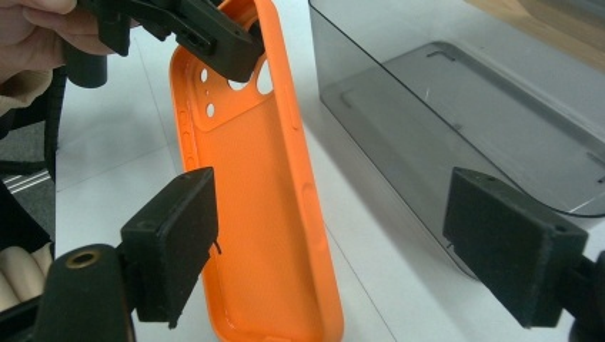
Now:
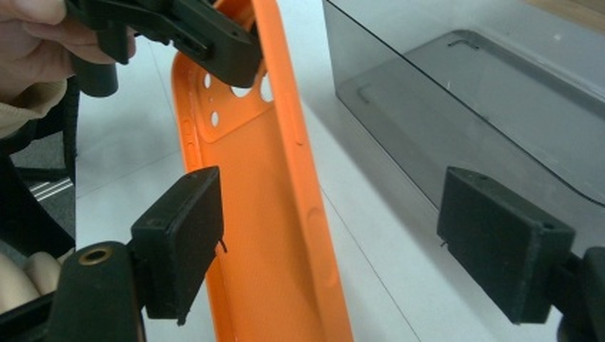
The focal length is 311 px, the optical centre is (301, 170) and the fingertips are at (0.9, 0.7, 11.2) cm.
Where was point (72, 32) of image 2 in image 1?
[71, 21]
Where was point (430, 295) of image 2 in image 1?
[402, 291]
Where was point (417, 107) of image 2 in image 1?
[394, 114]
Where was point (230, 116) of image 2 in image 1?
[226, 107]
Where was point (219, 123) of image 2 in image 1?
[214, 114]
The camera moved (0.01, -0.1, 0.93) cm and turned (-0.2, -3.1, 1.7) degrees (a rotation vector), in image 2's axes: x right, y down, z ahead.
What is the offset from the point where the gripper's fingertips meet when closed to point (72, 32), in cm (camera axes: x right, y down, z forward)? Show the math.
In image 1: (71, 21)
Lens distortion: small, but the shift is too small to rely on once the turn is undone
Estimated depth: about 15.6 cm
Right of the camera = (x - centre x) * depth / focal length = (72 - 301) * 15.6 / 311 = -11.5 cm
Down from the camera = (y - centre y) * depth / focal length = (32 - 170) * 15.6 / 311 = -6.9 cm
From the fingertips = (right, down, depth) - fingertips = (-11.5, -6.9, 15.6) - (0.9, 0.7, 11.2) = (-12.4, -7.6, 4.4) cm
Between the fingers? no
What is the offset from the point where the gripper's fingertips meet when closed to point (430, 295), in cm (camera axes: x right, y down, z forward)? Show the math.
In image 1: (402, 291)
Lens distortion: small
With the camera's turn undone = (402, 291) rotated by (0.2, 3.1, -1.7) degrees = (424, 289)
Shift in x = 424 - 430 = -6 px, too small to triangulate
Estimated depth: about 18.8 cm
Right of the camera = (x - centre x) * depth / focal length = (430 - 301) * 18.8 / 311 = 7.8 cm
Down from the camera = (y - centre y) * depth / focal length = (295 - 170) * 18.8 / 311 = 7.6 cm
From the fingertips = (right, down, depth) - fingertips = (7.8, 7.6, 18.8) - (0.9, 0.7, 11.2) = (6.9, 6.9, 7.6) cm
Between the fingers? no
